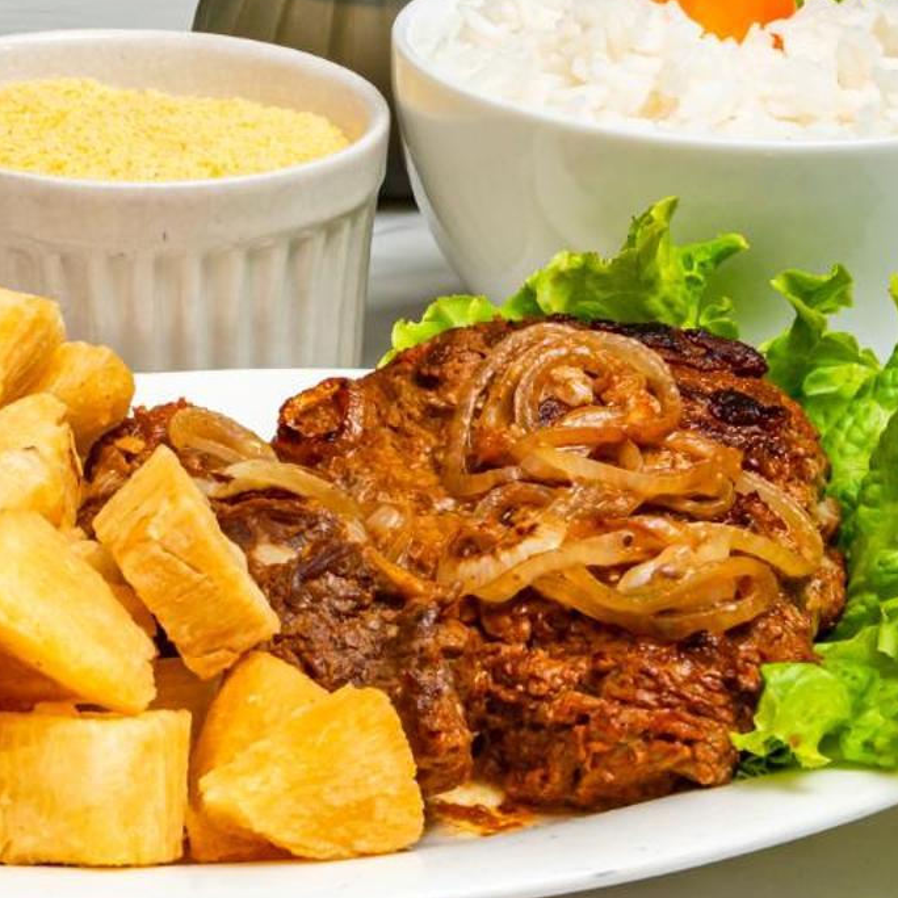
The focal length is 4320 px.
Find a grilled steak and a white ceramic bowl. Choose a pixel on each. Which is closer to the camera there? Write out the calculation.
Grilled steak: pixel (525, 642), depth ≈ 82.6 cm
White ceramic bowl: pixel (733, 180), depth ≈ 97.5 cm
Comparison: 82.6 < 97.5
Answer: grilled steak
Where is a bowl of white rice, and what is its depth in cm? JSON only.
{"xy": [727, 128], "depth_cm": 100.8}
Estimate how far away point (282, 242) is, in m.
0.986
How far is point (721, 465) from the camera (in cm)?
84.8
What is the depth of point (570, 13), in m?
1.060
